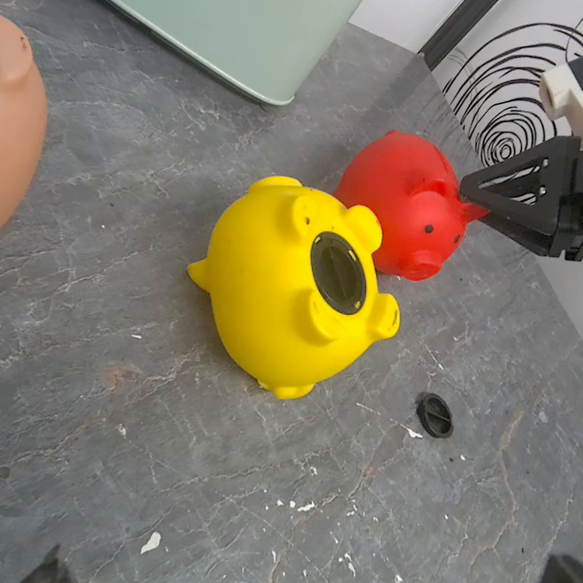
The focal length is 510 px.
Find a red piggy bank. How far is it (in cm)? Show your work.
Pixel: (398, 179)
Endpoints: (364, 150), (446, 260)
Size in pixels = √((446 − 364)² + (260 − 150)²) = 137 px
Actual size ≈ 11.2 cm
Depth = focal length × actual size / size in pixels = 510 × 11.2 / 137 = 41.7 cm
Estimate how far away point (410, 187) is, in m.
0.398
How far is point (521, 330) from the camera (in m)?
0.598
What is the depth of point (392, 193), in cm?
40.3
